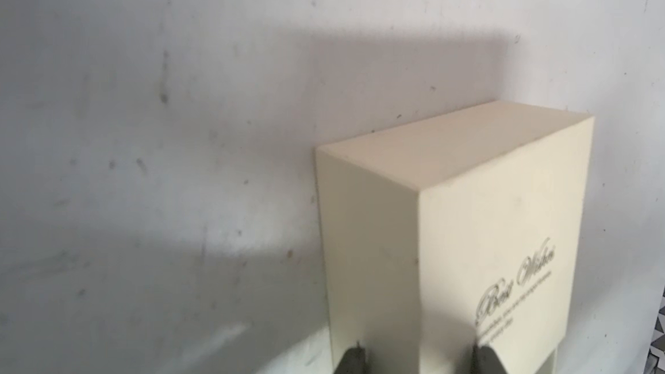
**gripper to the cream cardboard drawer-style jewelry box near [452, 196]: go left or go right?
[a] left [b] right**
b

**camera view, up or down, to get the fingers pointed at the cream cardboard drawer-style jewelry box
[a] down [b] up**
b

